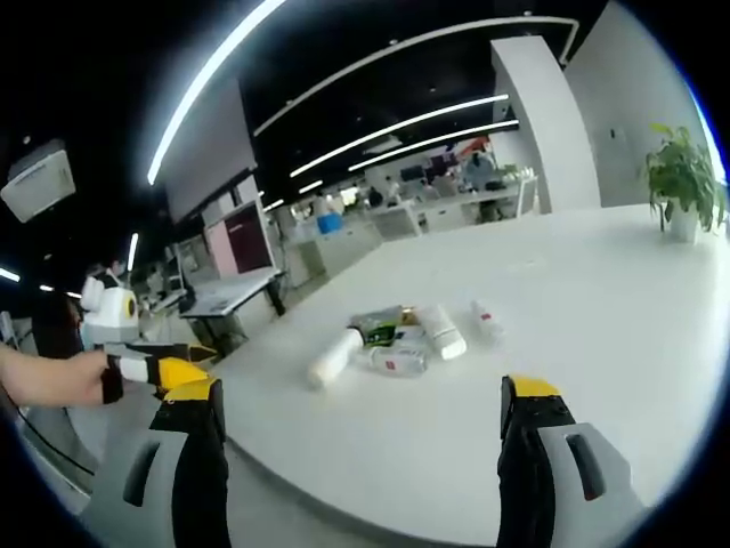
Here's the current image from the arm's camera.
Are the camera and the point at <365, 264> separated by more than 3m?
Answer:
Nope
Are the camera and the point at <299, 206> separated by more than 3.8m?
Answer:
Yep
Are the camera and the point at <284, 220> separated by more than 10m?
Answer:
Nope
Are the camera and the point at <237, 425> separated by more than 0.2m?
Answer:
Yep
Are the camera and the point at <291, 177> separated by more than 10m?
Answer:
Nope
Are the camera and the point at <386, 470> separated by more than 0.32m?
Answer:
Nope
